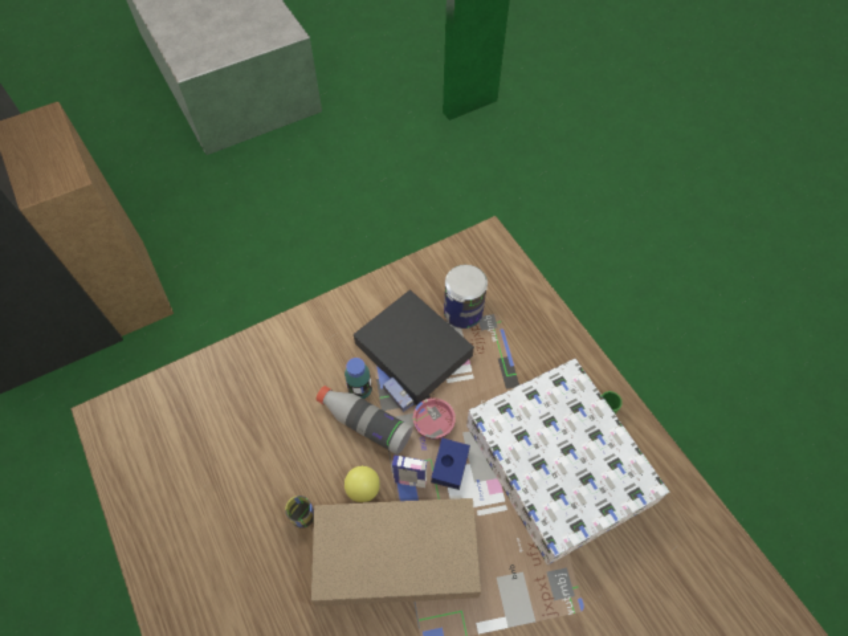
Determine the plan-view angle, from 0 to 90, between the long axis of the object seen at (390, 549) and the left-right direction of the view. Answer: around 3 degrees
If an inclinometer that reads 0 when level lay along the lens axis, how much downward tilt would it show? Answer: around 59 degrees
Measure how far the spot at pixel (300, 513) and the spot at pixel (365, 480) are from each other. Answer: around 12.3 cm
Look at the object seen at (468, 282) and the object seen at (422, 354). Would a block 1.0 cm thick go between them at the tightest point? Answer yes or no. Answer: yes
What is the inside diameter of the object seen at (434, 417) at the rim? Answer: around 6.4 cm
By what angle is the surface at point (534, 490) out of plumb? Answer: around 90 degrees
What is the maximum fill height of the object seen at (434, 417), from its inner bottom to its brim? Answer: around 1.4 cm
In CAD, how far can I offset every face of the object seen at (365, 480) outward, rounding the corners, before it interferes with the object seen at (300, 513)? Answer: around 5.6 cm
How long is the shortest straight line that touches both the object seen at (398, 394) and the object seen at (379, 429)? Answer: around 2.4 cm
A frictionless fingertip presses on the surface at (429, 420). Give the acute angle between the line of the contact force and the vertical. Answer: around 0 degrees
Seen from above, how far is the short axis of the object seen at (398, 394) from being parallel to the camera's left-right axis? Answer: around 39 degrees
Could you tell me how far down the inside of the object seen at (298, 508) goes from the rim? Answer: around 3.7 cm
